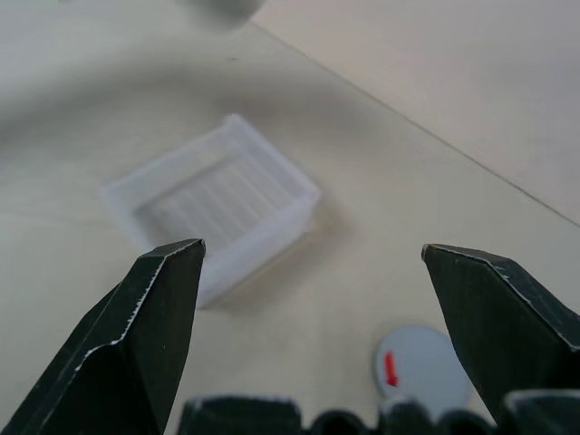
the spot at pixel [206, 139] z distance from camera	287 mm
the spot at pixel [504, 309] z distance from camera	69 mm
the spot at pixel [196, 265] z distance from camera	97 mm
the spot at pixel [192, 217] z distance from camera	249 mm
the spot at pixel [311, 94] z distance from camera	326 mm
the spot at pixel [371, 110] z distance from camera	315 mm
